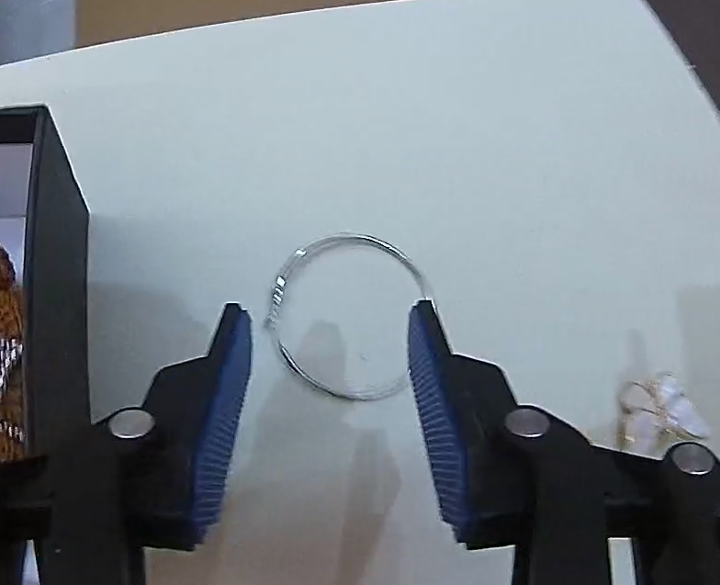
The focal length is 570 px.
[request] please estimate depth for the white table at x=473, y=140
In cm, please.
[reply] approximately 20.1 cm
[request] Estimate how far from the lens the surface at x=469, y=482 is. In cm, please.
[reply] approximately 7.6 cm
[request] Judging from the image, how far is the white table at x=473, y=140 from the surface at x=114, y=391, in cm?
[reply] approximately 15.0 cm
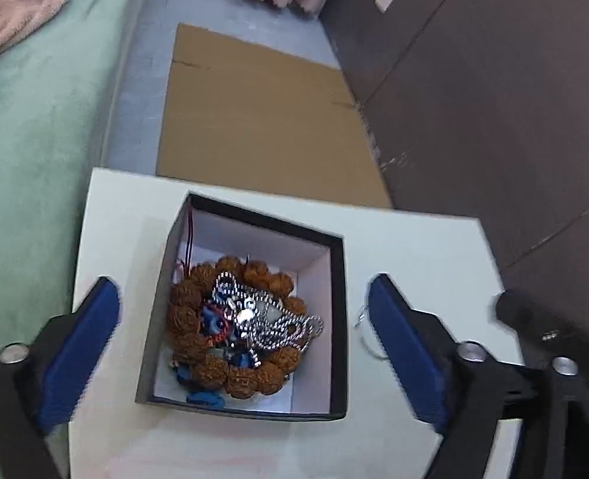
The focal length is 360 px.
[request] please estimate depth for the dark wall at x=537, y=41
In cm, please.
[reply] approximately 62.9 cm
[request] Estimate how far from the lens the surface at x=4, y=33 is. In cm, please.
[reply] approximately 22.1 cm
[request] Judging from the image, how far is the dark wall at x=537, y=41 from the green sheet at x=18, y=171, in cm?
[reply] approximately 99.0 cm
